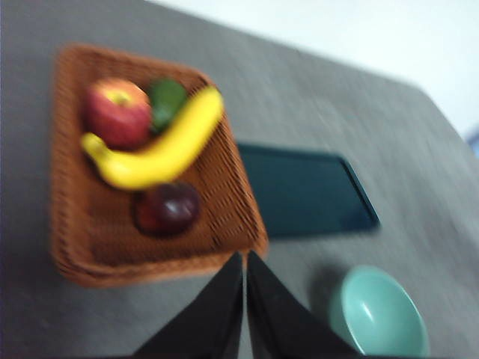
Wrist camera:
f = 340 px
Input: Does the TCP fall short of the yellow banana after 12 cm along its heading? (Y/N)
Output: Y
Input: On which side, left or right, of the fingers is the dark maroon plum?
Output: left
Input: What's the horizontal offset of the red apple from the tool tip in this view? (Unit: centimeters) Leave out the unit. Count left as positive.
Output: 12.9
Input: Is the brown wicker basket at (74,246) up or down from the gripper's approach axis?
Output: down
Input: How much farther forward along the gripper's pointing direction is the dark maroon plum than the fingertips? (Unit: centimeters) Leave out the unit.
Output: 17.9
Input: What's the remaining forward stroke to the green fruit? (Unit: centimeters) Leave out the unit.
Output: 30.4
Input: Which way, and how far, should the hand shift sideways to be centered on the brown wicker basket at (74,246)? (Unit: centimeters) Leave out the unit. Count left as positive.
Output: 13.4
